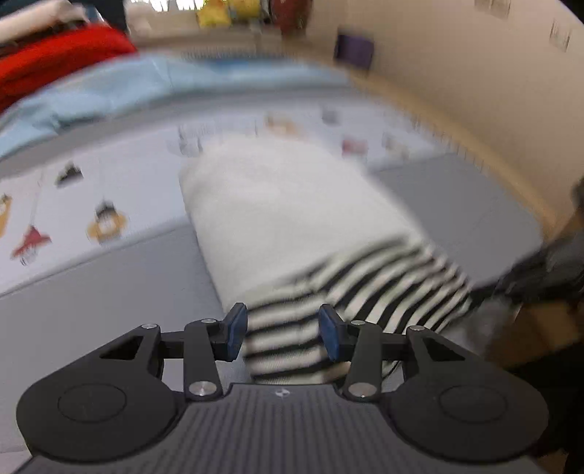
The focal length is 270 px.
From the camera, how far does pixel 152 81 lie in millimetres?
558

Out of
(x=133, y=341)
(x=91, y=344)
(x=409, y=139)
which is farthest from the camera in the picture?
(x=409, y=139)

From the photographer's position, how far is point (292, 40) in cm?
119.6

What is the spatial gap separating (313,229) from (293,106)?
0.571 meters

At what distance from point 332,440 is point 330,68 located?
4.200 ft

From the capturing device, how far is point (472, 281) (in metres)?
0.317

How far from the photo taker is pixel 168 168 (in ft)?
1.294

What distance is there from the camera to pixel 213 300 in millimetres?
254

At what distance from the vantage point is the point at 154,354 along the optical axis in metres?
0.076

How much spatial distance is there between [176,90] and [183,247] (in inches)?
20.99

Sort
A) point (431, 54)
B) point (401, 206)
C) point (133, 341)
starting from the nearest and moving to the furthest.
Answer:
point (133, 341) → point (401, 206) → point (431, 54)

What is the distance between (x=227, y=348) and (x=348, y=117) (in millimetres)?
686

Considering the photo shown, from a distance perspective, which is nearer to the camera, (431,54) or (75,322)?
(75,322)

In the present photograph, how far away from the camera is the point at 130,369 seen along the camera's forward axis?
0.060m

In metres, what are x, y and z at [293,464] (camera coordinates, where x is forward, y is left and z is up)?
(0.038, -0.002, -0.040)

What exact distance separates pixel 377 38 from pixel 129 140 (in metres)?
1.326

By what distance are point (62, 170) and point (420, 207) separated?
0.645 metres

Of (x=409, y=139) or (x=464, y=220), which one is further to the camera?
(x=409, y=139)

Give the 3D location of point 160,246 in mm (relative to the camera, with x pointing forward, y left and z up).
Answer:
(288, 142, -2)

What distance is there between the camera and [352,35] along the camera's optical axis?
3.462 feet

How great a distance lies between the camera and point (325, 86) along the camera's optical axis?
0.831m

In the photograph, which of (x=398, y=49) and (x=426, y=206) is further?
(x=398, y=49)

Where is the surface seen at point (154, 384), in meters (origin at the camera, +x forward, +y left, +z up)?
(0.057, 0.033, -0.036)
